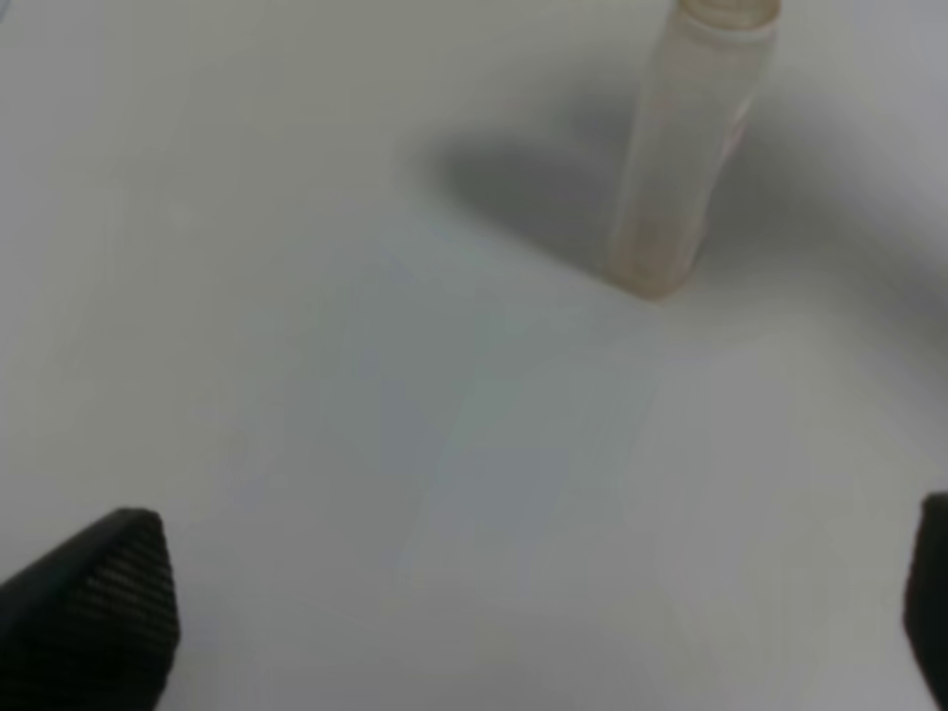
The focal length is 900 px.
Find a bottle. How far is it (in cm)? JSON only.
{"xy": [716, 45], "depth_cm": 34.3}
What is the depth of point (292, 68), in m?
0.561
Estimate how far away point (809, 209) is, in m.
0.521
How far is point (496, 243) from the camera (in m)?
0.485
